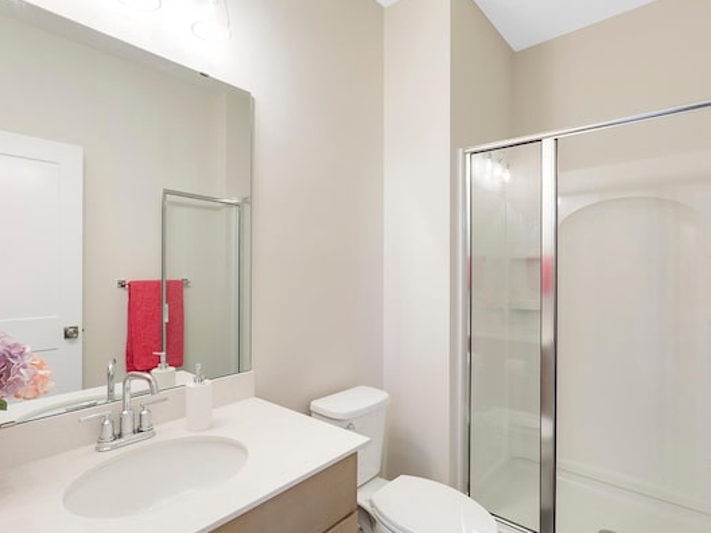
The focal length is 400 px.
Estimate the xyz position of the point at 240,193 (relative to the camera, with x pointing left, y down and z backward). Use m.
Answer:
(0.41, -0.26, -1.41)

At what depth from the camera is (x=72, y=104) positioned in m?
1.01

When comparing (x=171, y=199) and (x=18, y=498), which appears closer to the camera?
(x=18, y=498)

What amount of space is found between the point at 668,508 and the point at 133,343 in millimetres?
2562

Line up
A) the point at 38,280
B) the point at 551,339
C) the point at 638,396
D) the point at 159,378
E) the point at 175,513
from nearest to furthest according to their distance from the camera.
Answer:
the point at 175,513 → the point at 38,280 → the point at 159,378 → the point at 551,339 → the point at 638,396

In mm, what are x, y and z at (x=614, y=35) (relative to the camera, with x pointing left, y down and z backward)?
(-1429, -1277, -2303)

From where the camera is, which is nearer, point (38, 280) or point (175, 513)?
point (175, 513)

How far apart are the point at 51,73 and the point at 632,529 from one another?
287 centimetres

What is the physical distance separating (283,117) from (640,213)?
1.93 metres

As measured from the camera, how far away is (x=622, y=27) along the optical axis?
2.28m

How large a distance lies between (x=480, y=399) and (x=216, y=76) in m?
1.80

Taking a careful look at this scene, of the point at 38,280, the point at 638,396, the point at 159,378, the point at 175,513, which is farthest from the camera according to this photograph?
the point at 638,396

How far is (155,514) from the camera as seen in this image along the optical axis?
2.39 feet

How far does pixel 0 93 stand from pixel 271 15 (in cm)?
98

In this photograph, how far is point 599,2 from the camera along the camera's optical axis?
216 centimetres

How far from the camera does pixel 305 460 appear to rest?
0.97 m

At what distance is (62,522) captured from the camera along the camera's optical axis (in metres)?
0.69

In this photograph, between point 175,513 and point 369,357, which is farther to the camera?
point 369,357

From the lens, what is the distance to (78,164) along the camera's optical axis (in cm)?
103

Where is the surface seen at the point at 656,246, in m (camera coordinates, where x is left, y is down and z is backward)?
(-1.56, -0.10, -2.16)

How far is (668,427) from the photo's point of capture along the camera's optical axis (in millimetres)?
2085

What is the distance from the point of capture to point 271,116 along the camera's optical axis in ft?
5.03

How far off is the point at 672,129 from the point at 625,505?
1.92 m
